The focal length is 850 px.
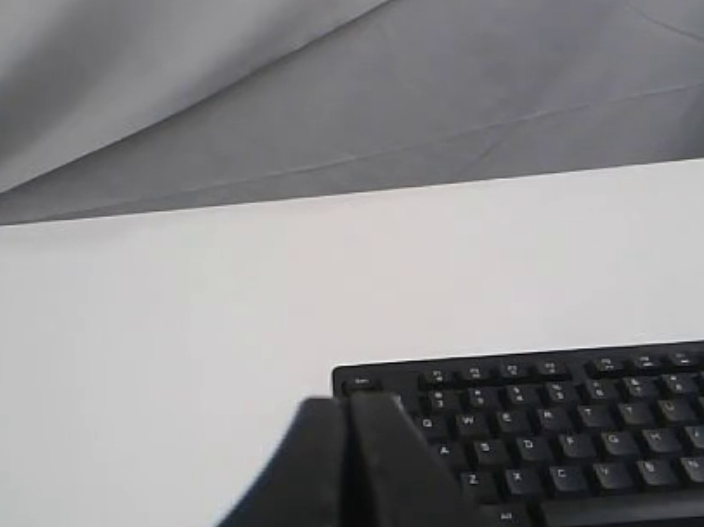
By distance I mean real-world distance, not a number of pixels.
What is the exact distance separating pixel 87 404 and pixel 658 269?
0.351 meters

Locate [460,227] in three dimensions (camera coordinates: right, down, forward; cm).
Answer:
(7.6, -2.5, 59.7)

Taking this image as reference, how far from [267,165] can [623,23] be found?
0.433m

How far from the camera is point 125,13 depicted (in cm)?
83.6

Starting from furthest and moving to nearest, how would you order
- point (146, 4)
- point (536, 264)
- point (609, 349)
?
point (146, 4)
point (536, 264)
point (609, 349)

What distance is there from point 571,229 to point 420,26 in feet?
1.374

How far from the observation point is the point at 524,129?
1018 mm

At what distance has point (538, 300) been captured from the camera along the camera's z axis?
20.36 inches

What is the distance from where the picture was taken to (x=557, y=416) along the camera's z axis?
37.9cm

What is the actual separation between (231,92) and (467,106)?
27.3 cm

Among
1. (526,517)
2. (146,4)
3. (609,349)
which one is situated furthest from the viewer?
(146,4)

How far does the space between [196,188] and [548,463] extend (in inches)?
26.59

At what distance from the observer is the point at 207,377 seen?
468 millimetres

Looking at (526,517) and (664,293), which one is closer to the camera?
(526,517)

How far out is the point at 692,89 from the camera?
3.354ft

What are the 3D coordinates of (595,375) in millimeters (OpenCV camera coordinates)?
(115, 53, 404)

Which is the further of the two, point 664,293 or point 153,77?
point 153,77

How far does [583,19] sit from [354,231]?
0.509m

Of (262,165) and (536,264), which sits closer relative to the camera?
(536,264)

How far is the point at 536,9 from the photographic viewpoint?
37.33 inches

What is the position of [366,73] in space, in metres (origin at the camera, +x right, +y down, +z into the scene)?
(0.016, -0.209, 0.940)

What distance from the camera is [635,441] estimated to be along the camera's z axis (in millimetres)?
367

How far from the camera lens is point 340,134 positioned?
97.0cm
